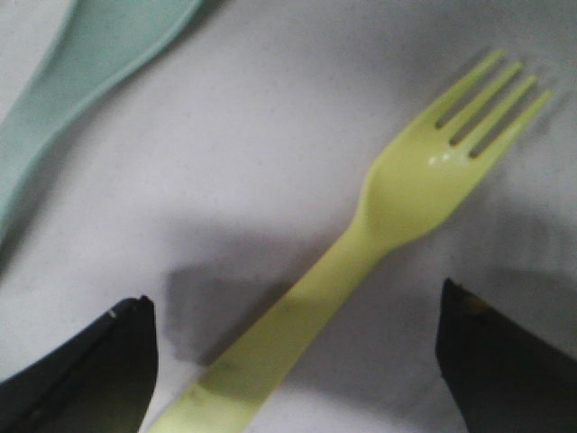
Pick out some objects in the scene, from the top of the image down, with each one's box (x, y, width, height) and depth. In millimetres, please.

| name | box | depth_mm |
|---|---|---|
| teal plastic spoon | [0, 0, 202, 243] | 133 |
| yellow plastic fork | [150, 51, 400, 382] | 126 |

